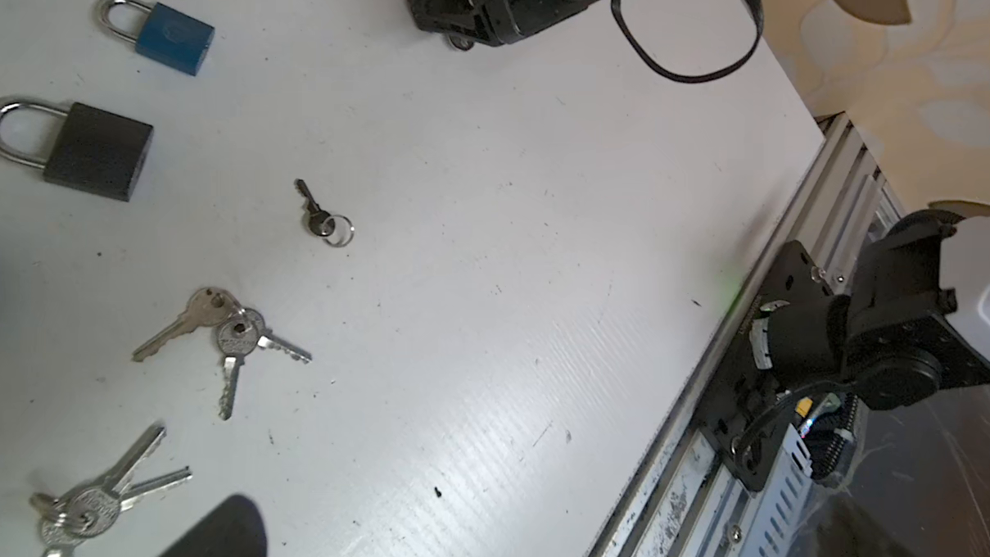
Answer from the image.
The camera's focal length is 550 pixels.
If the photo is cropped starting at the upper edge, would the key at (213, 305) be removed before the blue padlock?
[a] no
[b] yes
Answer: a
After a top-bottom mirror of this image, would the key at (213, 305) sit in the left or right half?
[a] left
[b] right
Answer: a
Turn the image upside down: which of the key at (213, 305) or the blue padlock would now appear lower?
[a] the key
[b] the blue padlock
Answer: b
